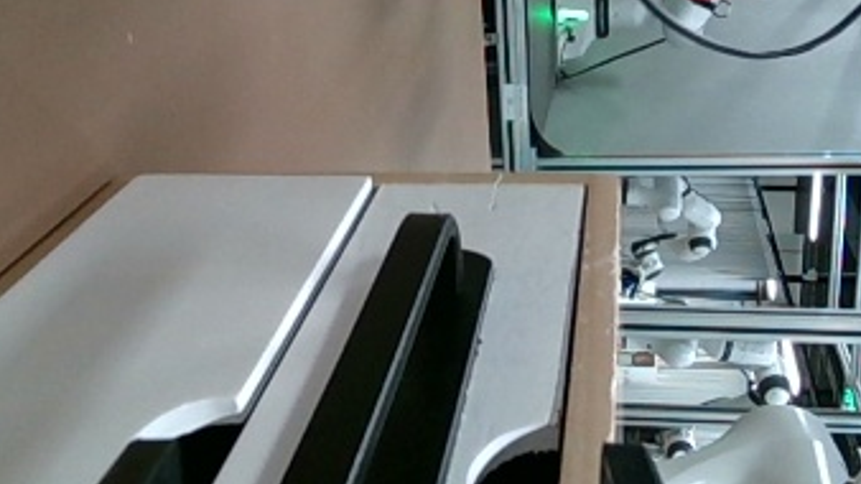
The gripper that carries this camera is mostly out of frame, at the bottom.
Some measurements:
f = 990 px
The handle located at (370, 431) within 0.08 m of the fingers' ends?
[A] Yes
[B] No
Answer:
A
